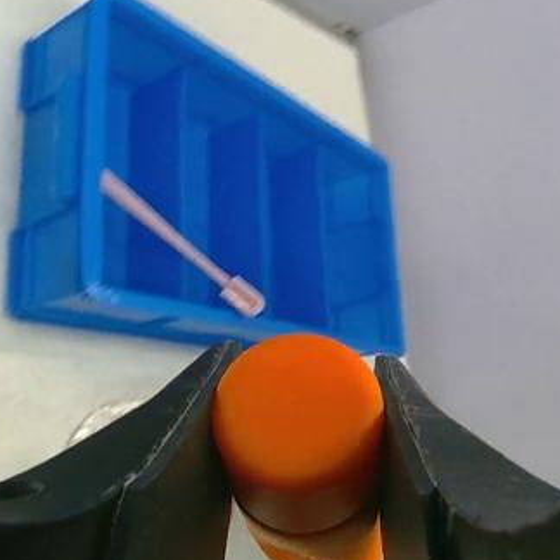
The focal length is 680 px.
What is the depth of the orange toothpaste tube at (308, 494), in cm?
12.0
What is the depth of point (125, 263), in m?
0.473
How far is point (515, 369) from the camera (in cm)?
77.8
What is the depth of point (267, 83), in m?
0.516
